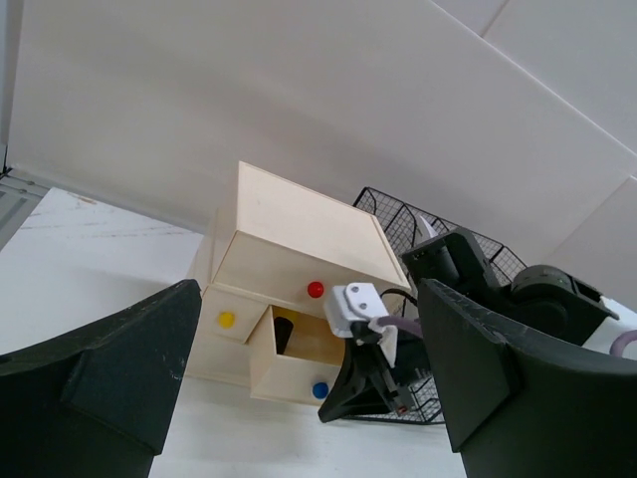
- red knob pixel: x=315, y=289
